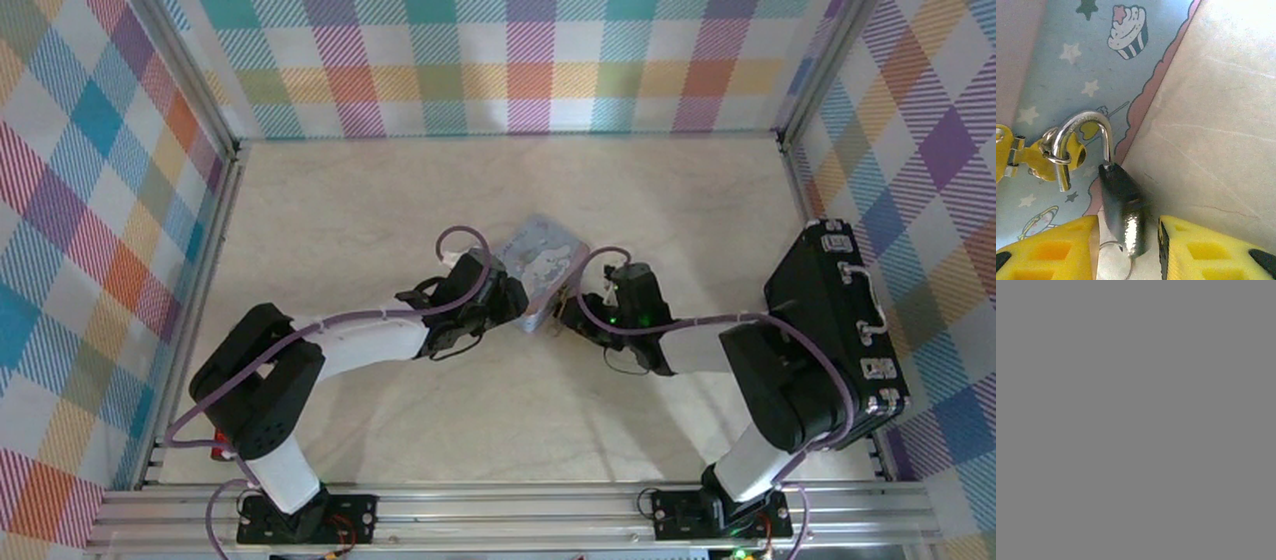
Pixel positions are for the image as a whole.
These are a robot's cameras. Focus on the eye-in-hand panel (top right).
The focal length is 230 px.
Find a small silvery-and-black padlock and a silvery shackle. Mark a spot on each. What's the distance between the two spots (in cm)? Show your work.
Small silvery-and-black padlock: at (1118, 192), depth ≈ 8.8 cm
Silvery shackle: at (1086, 119), depth ≈ 8.1 cm
Offset in the image plane ≈ 3.0 cm
Depth offset = 8.8 - 8.1 = 0.7 cm
Distance = sqrt(offset in the image plane^2 + depth offset^2) = sqrt(3.0^2 + 0.7^2) = 3.1 cm
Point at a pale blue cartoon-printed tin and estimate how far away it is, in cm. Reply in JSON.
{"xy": [1086, 64], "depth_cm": 7.5}
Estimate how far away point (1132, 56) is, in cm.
8.5
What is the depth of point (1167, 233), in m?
0.074
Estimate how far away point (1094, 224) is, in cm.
8.3
